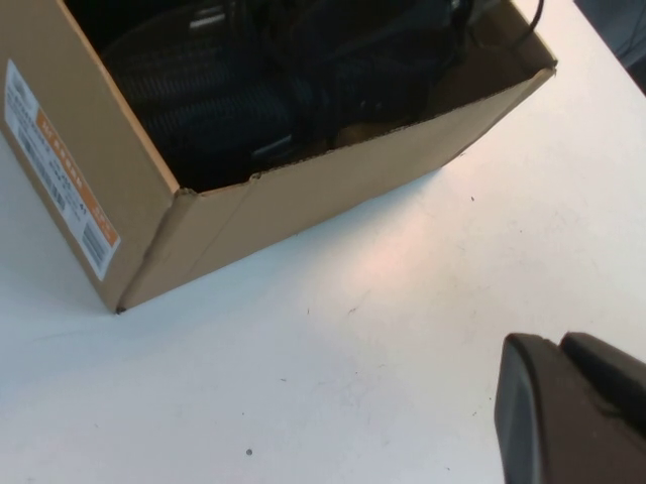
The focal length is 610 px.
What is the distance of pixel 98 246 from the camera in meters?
0.30

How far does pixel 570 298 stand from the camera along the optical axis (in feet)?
1.67

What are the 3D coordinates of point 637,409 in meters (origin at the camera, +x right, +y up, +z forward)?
(0.035, -0.017, 0.069)

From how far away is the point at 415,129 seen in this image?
0.33 m

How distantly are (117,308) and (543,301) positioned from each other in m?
0.33

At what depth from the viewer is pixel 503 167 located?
55.0 centimetres

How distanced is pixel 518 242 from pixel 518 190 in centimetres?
5.9

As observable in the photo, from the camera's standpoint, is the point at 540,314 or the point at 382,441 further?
the point at 540,314

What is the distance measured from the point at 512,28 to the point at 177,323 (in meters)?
0.31

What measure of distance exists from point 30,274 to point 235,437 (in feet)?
0.45

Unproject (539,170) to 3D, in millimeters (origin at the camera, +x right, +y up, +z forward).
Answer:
(205, 79, 574)

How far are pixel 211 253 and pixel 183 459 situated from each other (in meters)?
0.10

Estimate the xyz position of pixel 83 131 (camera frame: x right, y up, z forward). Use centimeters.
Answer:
(-10.1, 5.3, 26.3)

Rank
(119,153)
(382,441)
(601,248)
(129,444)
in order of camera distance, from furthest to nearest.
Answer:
(601,248), (382,441), (129,444), (119,153)

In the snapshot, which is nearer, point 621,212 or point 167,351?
point 167,351

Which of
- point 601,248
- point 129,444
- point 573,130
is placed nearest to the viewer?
point 129,444

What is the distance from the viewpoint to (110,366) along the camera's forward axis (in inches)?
12.45

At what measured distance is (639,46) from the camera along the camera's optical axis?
1.52 metres

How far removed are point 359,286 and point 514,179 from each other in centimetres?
21.9

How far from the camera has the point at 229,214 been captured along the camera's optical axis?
276 millimetres

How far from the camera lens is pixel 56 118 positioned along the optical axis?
0.911 ft

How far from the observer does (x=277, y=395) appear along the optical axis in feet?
1.15
